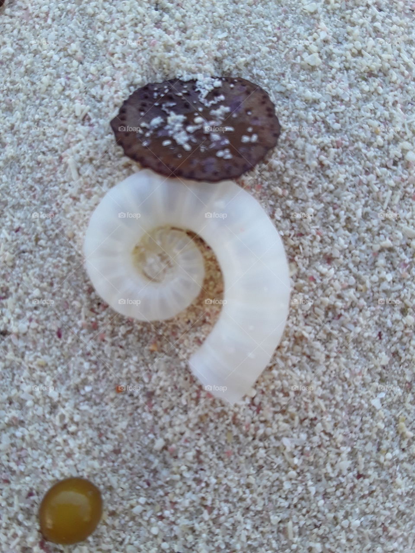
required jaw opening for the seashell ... 23 mm
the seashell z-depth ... 72 mm
